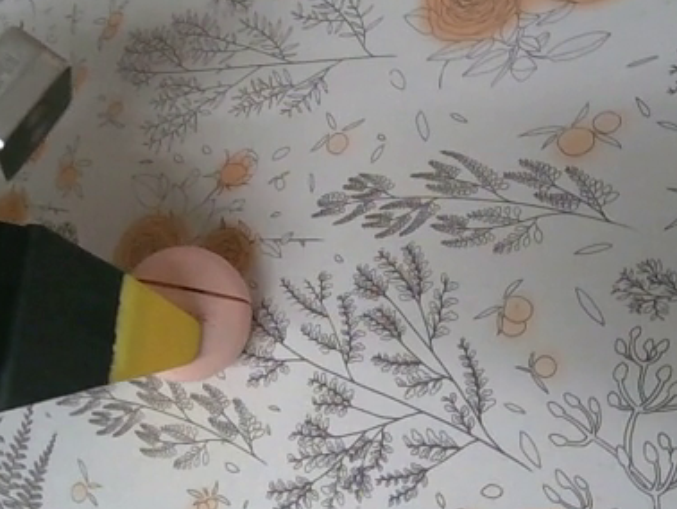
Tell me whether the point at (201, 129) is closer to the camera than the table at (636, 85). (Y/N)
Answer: N
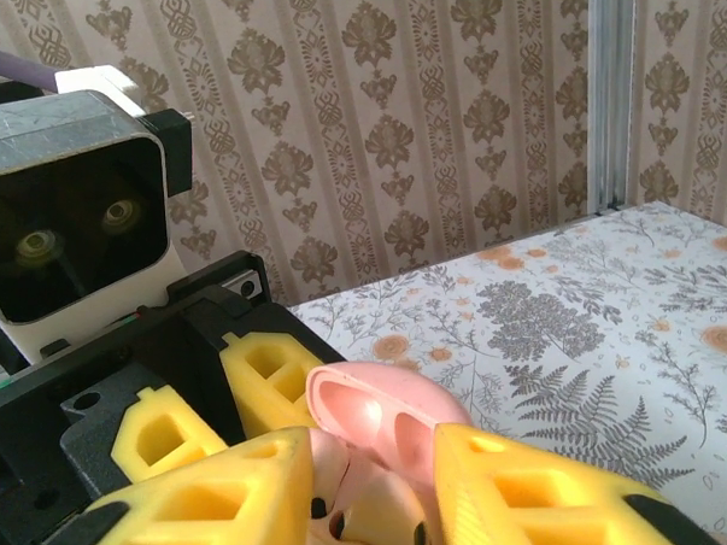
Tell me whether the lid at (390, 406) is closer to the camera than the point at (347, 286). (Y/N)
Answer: Y
